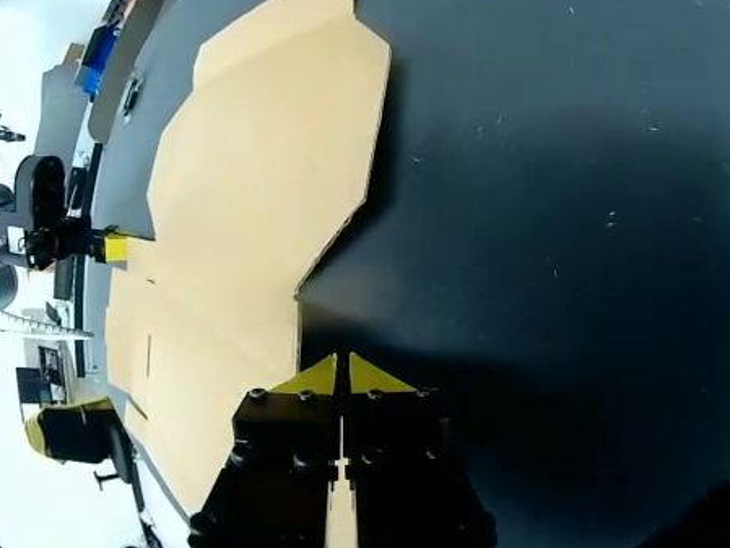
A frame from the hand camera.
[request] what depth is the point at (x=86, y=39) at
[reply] 1.810 meters
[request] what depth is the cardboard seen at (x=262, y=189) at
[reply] 0.160 meters
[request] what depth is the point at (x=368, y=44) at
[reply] 0.122 meters
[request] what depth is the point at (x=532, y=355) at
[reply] 0.086 meters
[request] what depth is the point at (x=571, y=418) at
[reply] 0.076 meters
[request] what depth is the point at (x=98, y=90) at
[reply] 1.105 meters
